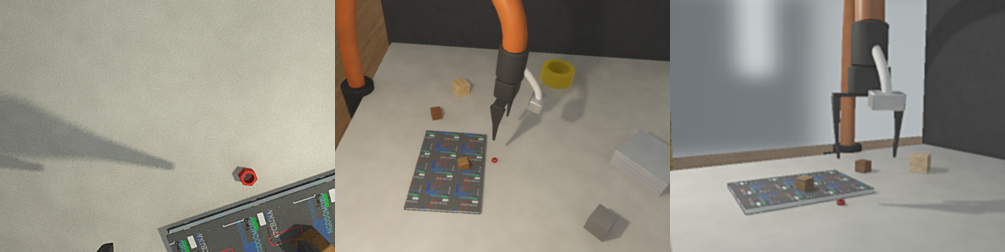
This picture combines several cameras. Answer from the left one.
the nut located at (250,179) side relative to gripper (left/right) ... right
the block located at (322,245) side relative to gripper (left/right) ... right
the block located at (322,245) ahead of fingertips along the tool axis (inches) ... 2
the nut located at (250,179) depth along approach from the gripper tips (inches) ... 3
